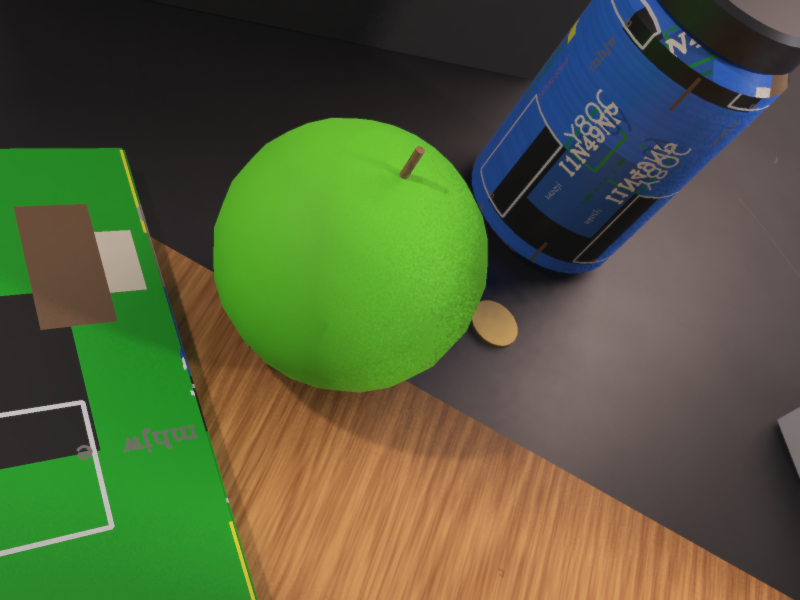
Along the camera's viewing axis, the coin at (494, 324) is 0.307 m out.
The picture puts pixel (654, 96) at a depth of 0.264 m.
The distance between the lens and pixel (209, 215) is 0.282 m.
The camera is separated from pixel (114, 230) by 0.251 m.
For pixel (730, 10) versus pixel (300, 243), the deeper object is pixel (730, 10).
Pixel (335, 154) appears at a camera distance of 0.219 m.
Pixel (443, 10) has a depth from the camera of 0.358 m.
